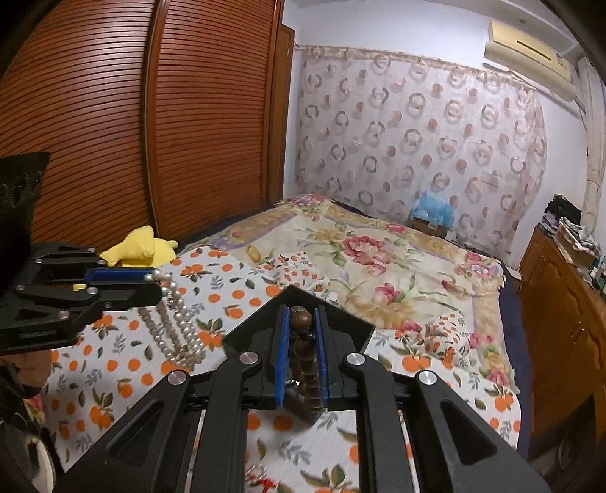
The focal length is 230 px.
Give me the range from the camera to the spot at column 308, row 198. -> Roughly 1.472 meters.
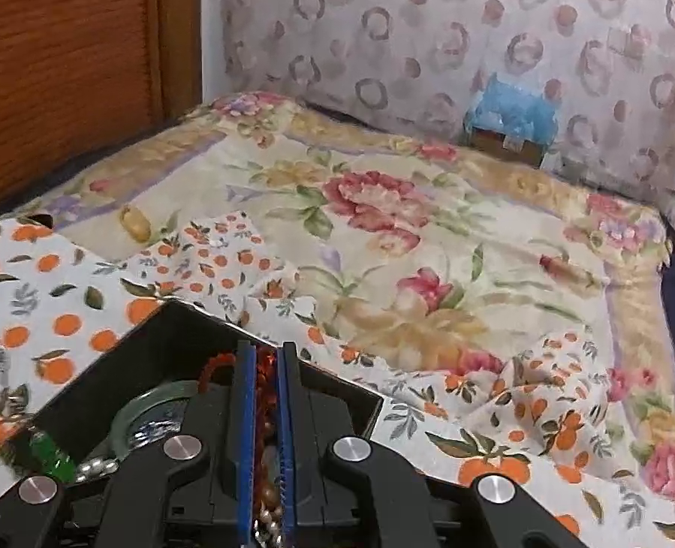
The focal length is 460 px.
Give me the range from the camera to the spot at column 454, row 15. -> Roughly 1.643 meters.
